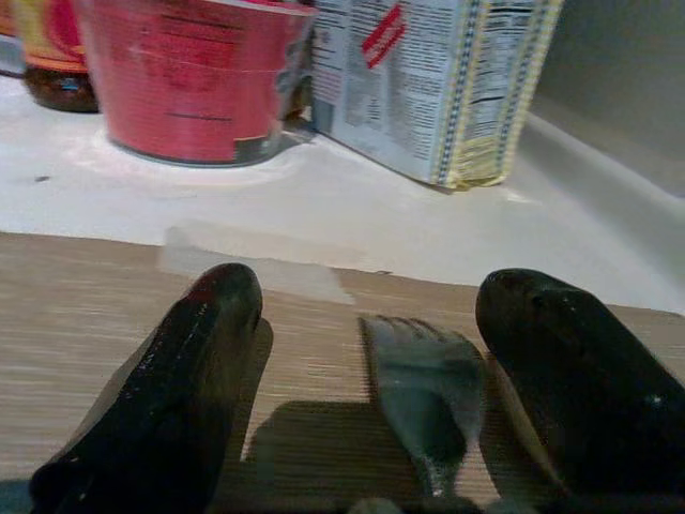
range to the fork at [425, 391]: 11.0cm.
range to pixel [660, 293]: 18.5cm.
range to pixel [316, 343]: 12.8cm.
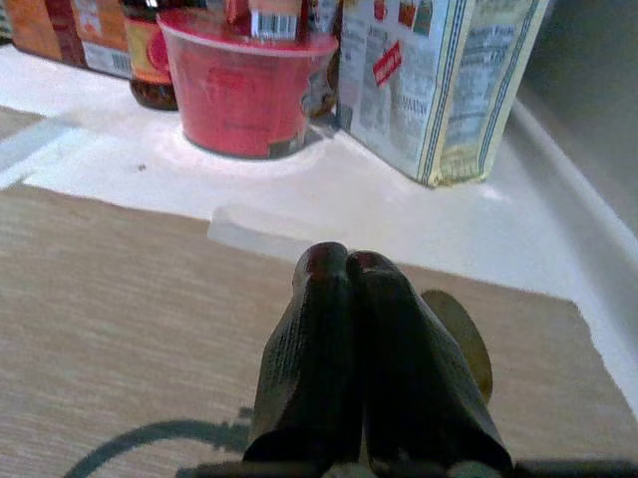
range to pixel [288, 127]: 29.9cm.
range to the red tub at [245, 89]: 26.6cm.
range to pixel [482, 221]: 27.6cm.
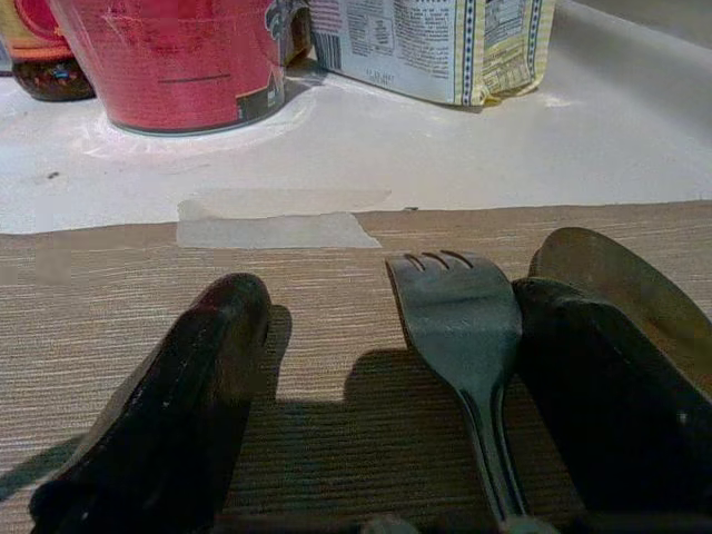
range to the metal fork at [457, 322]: 9.6cm.
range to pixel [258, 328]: 9.8cm.
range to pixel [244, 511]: 8.3cm.
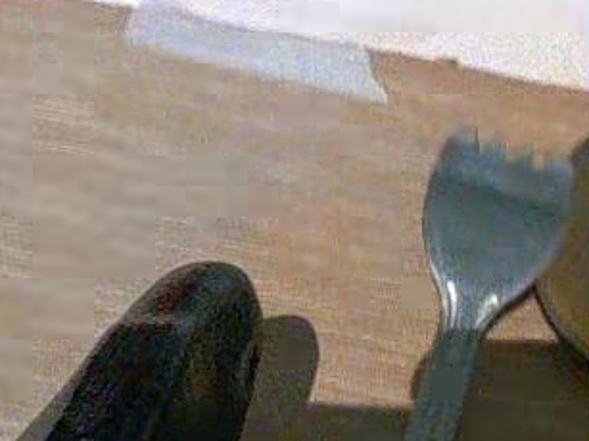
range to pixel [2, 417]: 12.3cm.
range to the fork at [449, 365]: 12.9cm.
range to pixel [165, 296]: 9.2cm.
